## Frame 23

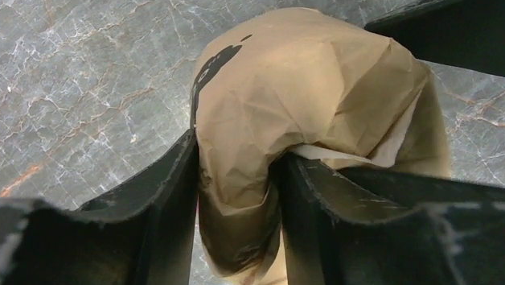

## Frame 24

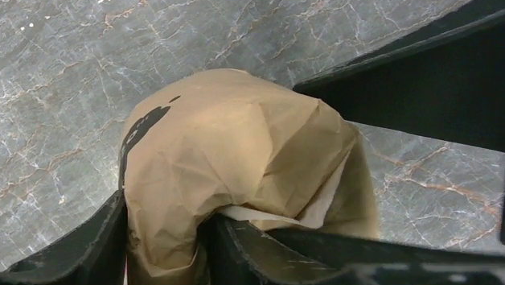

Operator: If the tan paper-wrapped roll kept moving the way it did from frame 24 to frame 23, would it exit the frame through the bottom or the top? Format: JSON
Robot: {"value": "the top"}
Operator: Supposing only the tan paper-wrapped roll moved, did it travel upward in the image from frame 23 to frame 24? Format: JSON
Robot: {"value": "no"}
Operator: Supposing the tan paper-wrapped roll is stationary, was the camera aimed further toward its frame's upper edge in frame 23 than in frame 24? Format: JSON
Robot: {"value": "no"}
